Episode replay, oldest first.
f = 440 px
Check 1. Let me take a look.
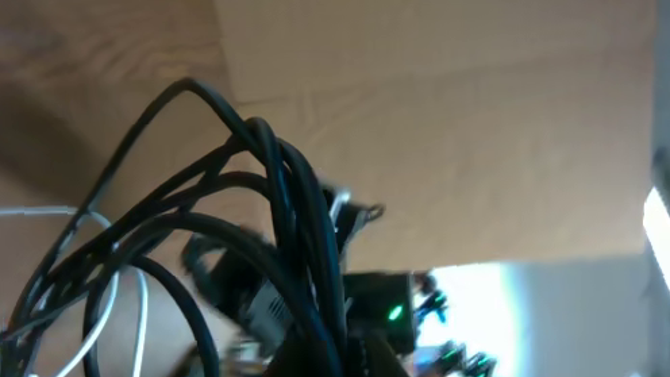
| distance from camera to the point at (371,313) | 36 centimetres |
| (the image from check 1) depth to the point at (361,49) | 84 centimetres |
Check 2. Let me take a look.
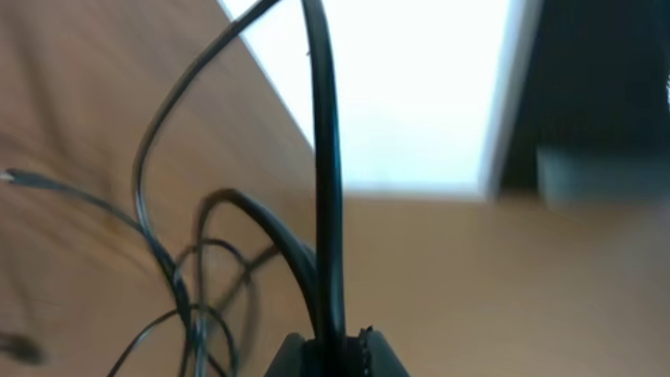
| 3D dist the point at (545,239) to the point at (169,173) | 84 centimetres |
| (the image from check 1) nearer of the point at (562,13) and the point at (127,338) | the point at (127,338) |
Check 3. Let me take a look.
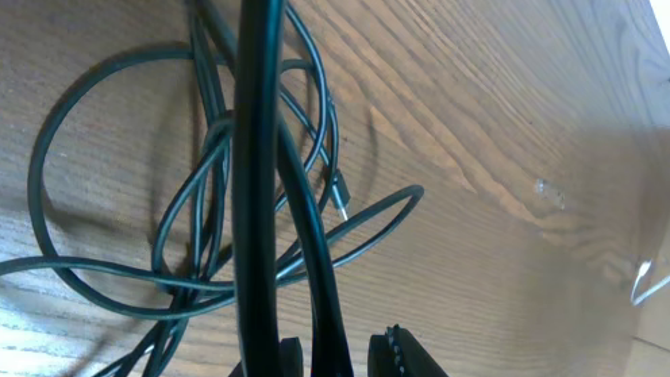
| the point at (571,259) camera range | 55 centimetres |
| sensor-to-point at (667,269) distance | 79 centimetres |
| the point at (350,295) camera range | 30 centimetres |
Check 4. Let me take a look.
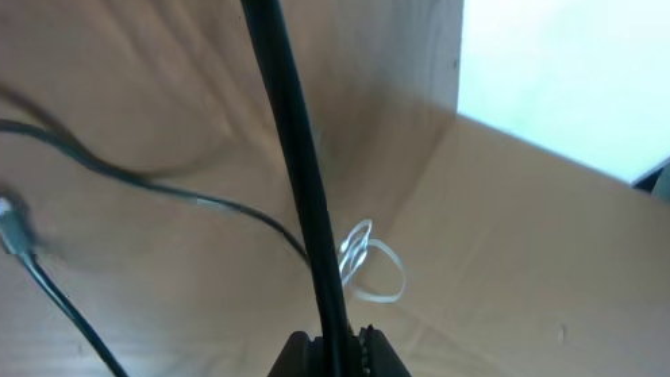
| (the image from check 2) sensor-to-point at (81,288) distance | 36 centimetres |
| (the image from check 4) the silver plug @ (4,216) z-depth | 18 centimetres |
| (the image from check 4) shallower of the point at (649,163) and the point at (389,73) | the point at (389,73) |
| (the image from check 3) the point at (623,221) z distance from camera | 65 centimetres |
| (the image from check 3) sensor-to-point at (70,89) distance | 18 centimetres |
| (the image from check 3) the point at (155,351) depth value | 22 centimetres |
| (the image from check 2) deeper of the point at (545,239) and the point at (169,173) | the point at (545,239) |
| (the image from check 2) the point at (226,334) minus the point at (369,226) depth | -50 centimetres |
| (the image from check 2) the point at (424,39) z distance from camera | 58 centimetres |
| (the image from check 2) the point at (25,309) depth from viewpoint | 31 centimetres |
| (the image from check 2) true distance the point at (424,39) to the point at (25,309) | 52 centimetres |
